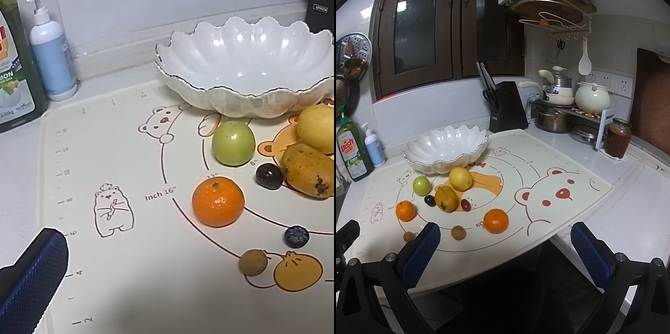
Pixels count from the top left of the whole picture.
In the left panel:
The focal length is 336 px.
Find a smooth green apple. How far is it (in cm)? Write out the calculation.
Pixel: (234, 144)
Endpoints: (233, 120), (233, 167)
Span in pixels = 167 - 120 = 47 px
Physical span ~ 5.1 cm
Depth = focal length * physical span / span in pixels = 336 * 5.1 / 47 = 36.5 cm
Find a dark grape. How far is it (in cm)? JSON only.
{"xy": [267, 175], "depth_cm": 32.8}
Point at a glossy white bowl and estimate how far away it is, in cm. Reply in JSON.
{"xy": [252, 71], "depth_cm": 55.1}
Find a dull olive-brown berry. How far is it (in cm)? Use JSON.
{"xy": [252, 262], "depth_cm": 25.3}
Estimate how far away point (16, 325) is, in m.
0.07
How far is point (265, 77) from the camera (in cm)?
53.3
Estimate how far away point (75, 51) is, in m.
0.57
